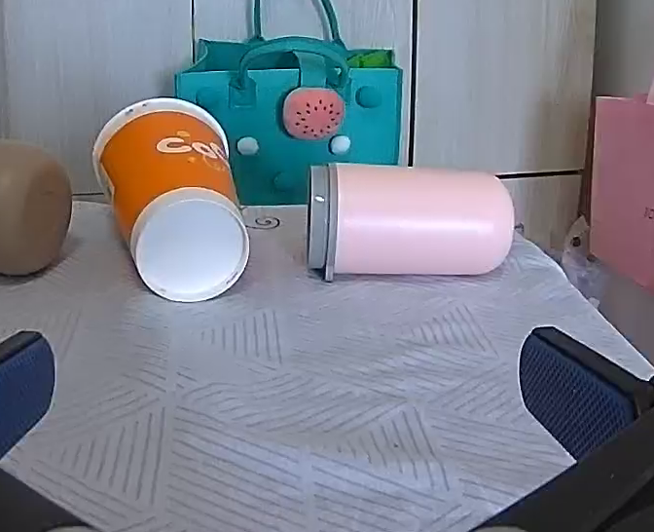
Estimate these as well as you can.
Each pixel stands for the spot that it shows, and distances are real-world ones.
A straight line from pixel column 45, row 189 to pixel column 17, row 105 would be 0.751 m long.
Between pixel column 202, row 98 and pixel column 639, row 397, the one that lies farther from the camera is pixel column 202, row 98.
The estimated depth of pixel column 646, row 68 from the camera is 1.077 m.
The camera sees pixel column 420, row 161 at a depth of 1.200 m.
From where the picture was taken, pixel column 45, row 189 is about 0.370 m away.
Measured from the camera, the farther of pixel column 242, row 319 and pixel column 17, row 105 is pixel column 17, row 105.
